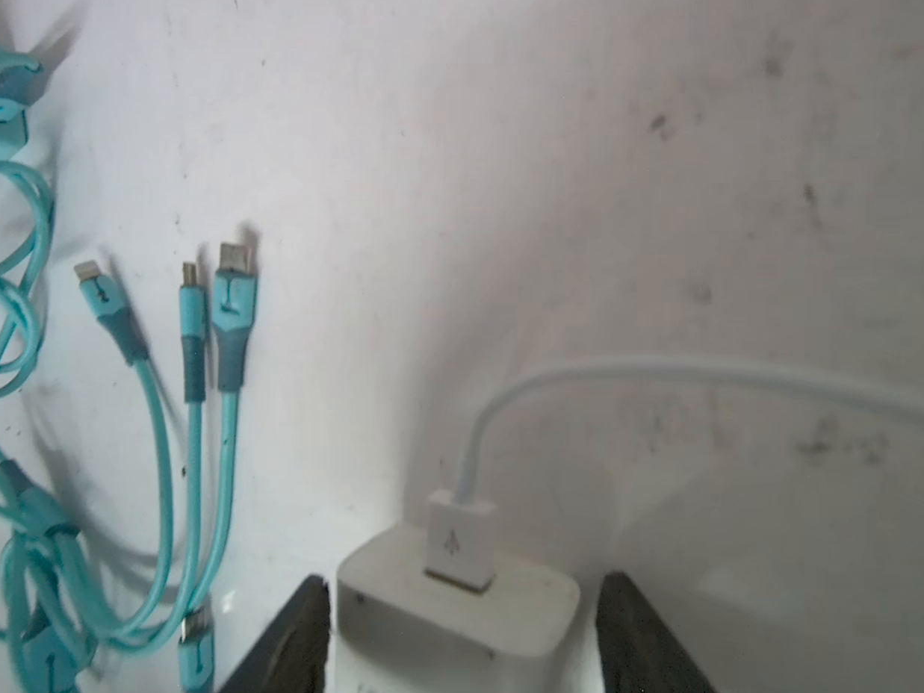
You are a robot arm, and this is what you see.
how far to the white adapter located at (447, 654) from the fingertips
11mm
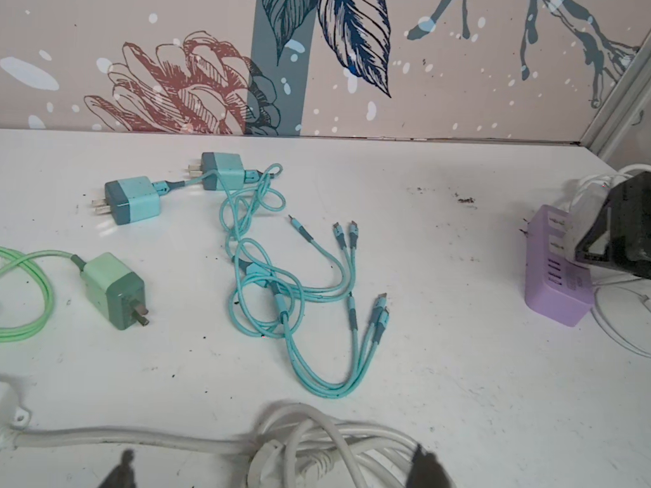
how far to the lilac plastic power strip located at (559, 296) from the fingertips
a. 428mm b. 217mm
a
